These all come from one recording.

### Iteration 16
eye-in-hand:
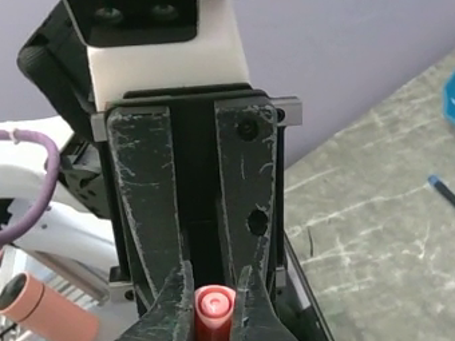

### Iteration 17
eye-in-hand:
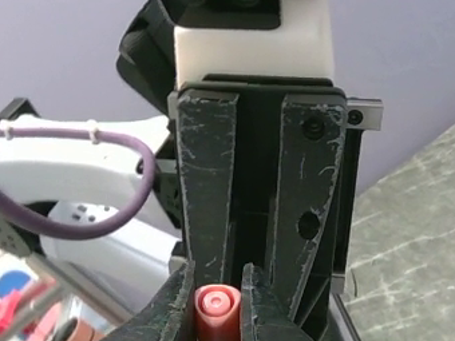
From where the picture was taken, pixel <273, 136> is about 0.19 metres away.
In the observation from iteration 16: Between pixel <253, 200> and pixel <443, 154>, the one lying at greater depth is pixel <443, 154>.
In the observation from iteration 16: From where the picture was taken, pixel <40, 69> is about 0.26 metres away.
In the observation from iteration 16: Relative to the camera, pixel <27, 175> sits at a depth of 0.39 metres.
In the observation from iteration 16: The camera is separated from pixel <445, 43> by 0.73 metres.
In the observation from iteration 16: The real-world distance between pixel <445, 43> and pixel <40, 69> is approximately 0.63 metres.
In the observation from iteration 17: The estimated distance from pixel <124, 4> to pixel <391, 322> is 0.49 metres.
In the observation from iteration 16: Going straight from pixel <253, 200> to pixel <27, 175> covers 0.26 metres.
